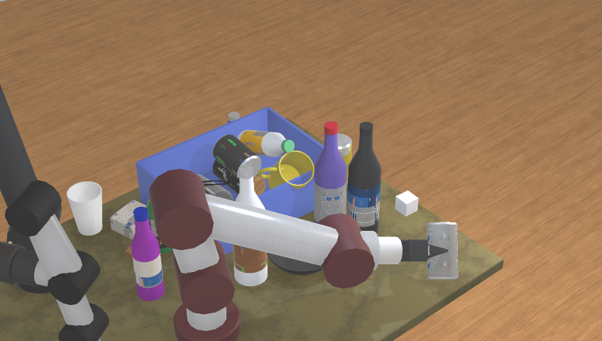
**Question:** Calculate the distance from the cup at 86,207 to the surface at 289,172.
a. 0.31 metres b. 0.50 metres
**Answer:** b

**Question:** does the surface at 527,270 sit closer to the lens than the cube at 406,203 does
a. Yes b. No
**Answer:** b

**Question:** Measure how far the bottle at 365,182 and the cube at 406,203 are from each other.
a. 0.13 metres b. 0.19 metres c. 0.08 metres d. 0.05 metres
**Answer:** b

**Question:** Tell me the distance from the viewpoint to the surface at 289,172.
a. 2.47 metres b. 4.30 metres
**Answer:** a

